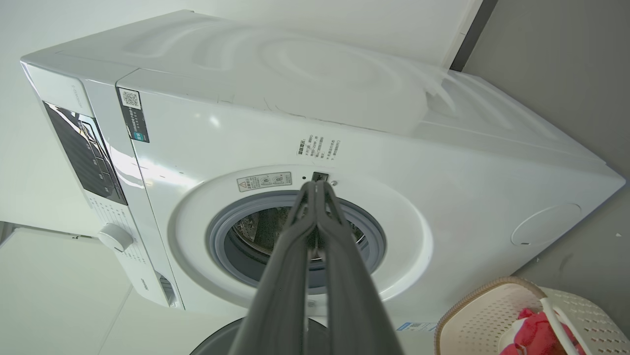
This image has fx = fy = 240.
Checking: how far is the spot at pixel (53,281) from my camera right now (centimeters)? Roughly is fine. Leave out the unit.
108

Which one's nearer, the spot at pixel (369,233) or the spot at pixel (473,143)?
spot at pixel (473,143)

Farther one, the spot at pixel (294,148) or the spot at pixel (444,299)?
spot at pixel (444,299)

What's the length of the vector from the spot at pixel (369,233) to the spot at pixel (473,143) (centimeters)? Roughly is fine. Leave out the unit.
22

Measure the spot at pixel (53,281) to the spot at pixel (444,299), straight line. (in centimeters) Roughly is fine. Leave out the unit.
164

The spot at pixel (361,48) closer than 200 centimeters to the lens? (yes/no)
Yes.

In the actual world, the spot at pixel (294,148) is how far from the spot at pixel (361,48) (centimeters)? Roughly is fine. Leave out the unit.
56

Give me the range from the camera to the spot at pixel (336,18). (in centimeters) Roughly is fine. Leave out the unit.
73

